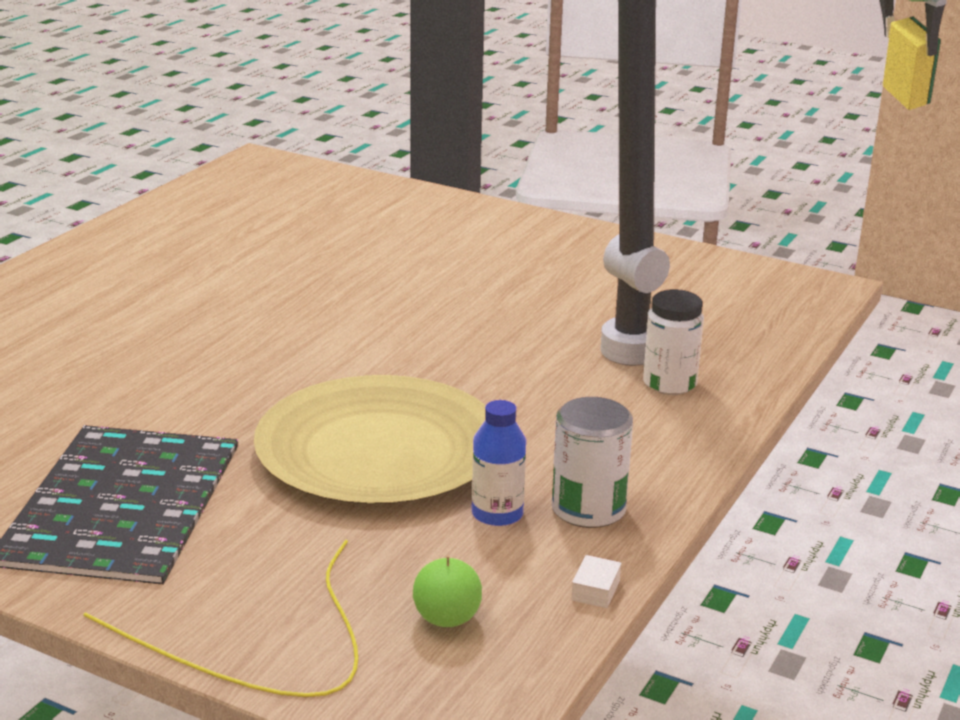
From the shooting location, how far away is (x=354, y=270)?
6.535 ft

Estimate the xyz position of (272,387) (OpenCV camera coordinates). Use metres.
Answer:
(-0.234, 0.031, 1.708)

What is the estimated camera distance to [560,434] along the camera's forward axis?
4.731 feet

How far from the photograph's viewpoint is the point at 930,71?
1.850m

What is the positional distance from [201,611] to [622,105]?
0.702 m

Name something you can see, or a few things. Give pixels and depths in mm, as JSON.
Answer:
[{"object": "block", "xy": [596, 581], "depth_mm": 1362}]

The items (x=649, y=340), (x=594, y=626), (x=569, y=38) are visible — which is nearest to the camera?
(x=594, y=626)

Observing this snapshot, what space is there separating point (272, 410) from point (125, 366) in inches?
9.03

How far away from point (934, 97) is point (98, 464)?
2578 mm

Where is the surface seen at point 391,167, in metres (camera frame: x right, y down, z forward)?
(-0.265, -0.577, 4.533)

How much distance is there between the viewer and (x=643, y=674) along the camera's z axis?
248.9 cm

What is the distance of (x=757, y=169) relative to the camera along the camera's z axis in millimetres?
4584

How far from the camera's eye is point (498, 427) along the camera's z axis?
1.434 meters

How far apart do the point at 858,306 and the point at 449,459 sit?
0.649 meters

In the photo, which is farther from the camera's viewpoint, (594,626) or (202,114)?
(202,114)

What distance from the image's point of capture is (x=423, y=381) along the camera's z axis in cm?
168.4

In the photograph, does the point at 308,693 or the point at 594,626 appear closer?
the point at 308,693

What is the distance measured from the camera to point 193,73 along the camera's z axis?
5309 mm
